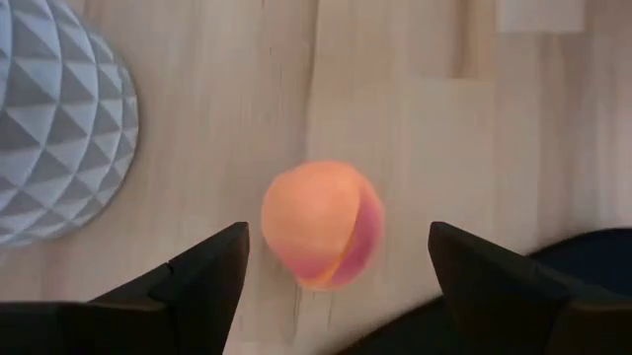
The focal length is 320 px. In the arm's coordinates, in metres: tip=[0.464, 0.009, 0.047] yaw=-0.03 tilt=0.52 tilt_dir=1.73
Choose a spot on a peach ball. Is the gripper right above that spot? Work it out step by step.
Peach ball: pixel (323, 226)
Spot straight below the gripper: (345, 233)
Offset right in the image: about -0.008 m
Offset up in the image: about 0.003 m
Image right, in the arm's axes = (cos(yaw), sin(yaw)) = (cos(-0.03), sin(-0.03)) = (1.000, -0.030)
Image up, in the arm's axes = (-sin(yaw), cos(yaw)) = (0.030, 1.000)
Move = offset right * image right + offset up * image up = -0.008 * (1.000, -0.030) + 0.003 * (0.030, 1.000) = (-0.008, 0.003) m
Goal = tip + move = (0.464, 0.009) + (-0.008, 0.003) = (0.456, 0.012) m
Distance to move = sqrt((-0.008)^2 + 0.003^2) = 0.009 m
Lined up (within 0.02 m)? 0.009 < 0.02, so yes
